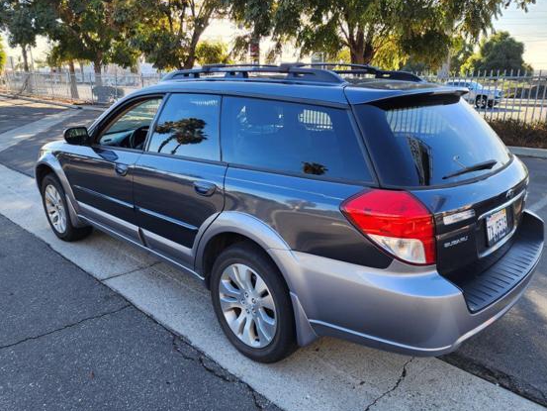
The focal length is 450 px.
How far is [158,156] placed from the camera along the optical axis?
3.40 metres

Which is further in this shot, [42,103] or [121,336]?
[42,103]

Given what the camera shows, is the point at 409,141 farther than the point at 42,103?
No

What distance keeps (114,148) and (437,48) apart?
9.53 m

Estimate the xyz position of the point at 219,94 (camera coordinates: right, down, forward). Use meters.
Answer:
(-0.37, -0.75, 3.08)

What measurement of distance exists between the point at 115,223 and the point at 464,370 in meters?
2.96

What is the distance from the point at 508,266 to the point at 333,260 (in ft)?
3.84

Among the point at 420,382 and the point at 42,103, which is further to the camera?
the point at 42,103

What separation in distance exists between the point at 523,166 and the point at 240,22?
9381mm

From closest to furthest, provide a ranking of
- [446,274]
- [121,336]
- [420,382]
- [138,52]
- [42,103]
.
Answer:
[446,274], [420,382], [121,336], [138,52], [42,103]

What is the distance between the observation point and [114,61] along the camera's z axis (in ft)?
103

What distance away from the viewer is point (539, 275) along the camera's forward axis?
4042mm

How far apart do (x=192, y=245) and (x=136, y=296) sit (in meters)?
0.93

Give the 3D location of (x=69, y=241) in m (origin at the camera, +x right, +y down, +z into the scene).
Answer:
(-2.18, 0.38, 4.88)

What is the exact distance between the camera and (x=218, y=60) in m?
19.0

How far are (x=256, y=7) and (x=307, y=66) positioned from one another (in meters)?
7.23

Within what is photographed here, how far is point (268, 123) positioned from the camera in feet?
9.09

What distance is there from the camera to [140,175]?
351 centimetres

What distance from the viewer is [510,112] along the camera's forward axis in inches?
452

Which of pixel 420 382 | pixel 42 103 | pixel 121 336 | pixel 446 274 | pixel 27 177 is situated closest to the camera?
pixel 446 274

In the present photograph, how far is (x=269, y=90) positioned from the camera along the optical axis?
279 centimetres

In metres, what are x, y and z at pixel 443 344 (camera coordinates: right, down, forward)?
(0.83, 0.67, 2.17)

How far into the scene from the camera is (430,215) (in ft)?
6.94
